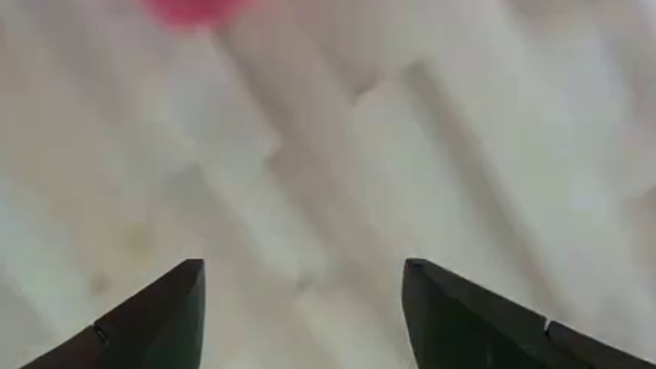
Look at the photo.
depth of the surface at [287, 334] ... 29 cm
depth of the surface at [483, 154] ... 28 cm
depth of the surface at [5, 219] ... 26 cm
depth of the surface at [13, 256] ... 27 cm
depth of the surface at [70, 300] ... 28 cm
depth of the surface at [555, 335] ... 7 cm
